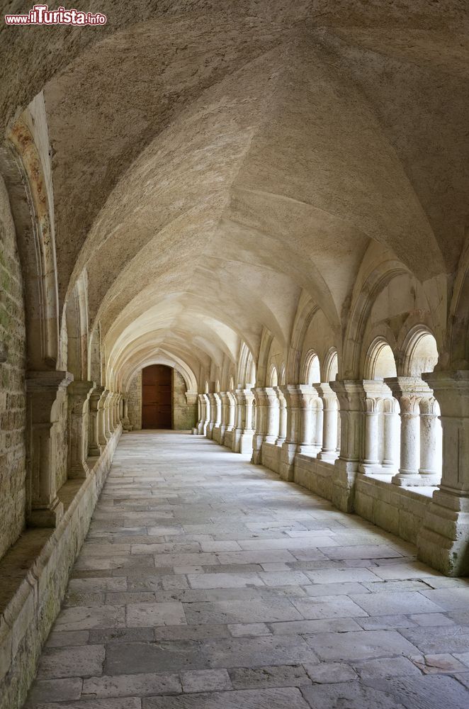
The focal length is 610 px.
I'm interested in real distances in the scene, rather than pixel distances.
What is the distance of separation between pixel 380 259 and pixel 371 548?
138 inches

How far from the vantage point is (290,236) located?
826 centimetres

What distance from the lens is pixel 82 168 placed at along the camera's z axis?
468cm

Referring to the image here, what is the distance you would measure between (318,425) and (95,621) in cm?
773

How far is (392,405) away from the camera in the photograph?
331 inches

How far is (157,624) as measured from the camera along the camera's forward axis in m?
4.25

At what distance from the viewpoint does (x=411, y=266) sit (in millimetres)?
6418

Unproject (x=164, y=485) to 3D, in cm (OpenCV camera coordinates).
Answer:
(-126, 233, 1095)

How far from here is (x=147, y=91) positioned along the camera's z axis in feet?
13.6

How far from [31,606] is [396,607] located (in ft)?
8.84

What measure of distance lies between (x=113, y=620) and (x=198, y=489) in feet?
20.2

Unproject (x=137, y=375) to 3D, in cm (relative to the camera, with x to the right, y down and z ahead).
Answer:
(-522, 112, 3284)

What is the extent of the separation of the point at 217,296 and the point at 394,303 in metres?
6.36

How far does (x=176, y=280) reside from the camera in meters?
12.4

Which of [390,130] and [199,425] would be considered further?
[199,425]

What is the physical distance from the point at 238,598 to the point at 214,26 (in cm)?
402

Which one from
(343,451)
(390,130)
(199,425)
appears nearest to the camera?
(390,130)

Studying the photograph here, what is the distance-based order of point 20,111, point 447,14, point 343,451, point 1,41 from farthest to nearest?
point 343,451, point 447,14, point 20,111, point 1,41

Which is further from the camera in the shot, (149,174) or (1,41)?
(149,174)

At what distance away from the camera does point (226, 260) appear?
10.7 metres

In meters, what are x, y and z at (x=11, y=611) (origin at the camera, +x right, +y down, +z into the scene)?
(-1.09, 1.26, 3.00)

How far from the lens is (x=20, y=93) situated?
8.69ft

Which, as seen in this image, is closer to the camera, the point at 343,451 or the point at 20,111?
the point at 20,111
